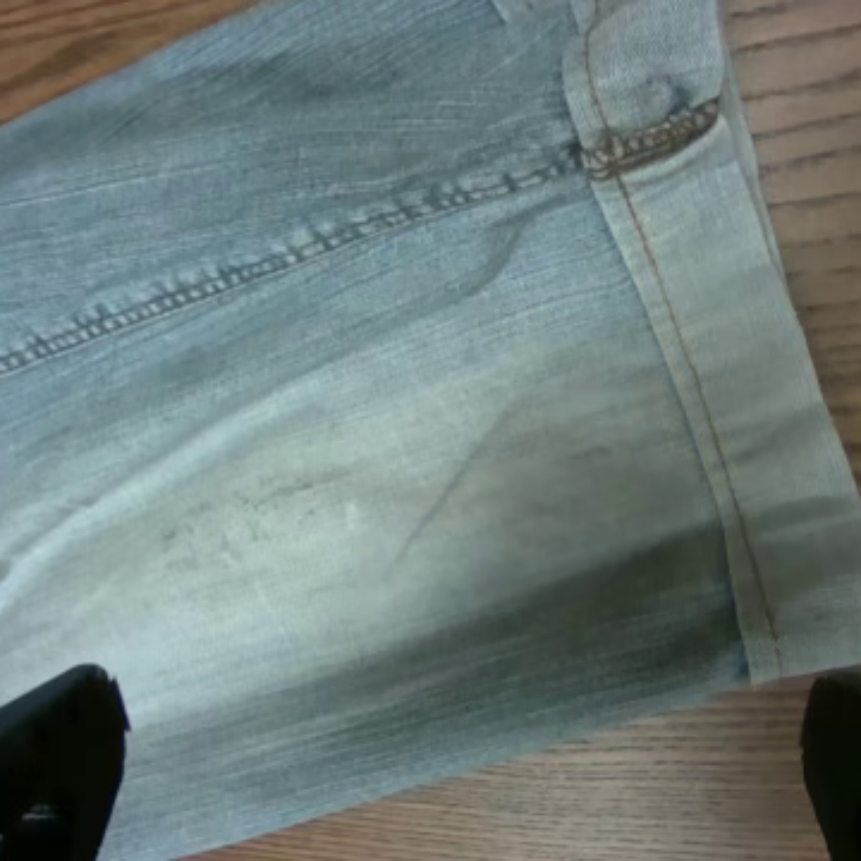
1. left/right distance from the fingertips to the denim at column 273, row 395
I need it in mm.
left by 59 millimeters
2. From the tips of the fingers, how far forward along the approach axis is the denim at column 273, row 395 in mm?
150 millimeters
